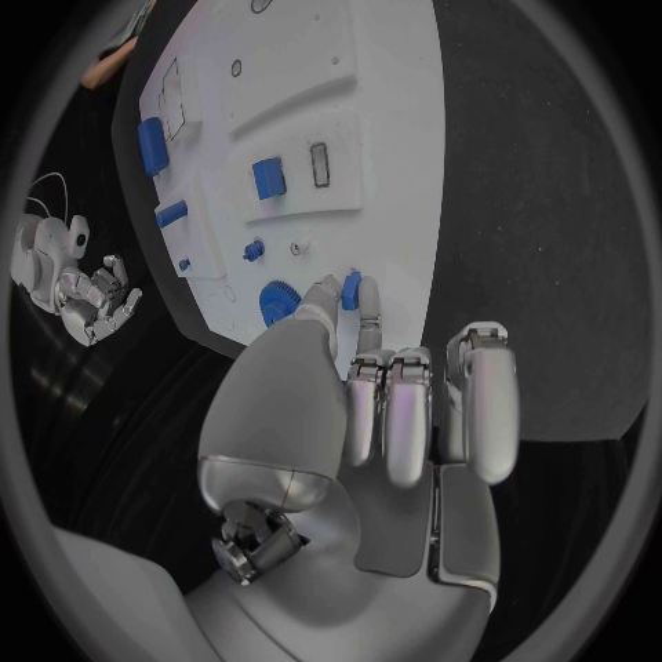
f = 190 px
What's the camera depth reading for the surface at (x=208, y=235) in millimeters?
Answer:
181 millimetres
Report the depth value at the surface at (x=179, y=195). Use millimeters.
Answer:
158 millimetres
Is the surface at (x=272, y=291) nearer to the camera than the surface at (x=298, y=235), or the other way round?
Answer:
The surface at (x=298, y=235)
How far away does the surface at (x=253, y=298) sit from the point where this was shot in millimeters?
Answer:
224 millimetres
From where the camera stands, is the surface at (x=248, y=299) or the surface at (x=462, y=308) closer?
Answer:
The surface at (x=462, y=308)
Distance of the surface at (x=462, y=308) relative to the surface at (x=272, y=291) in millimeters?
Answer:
175 millimetres
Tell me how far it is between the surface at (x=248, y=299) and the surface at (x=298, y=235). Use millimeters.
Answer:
118 millimetres
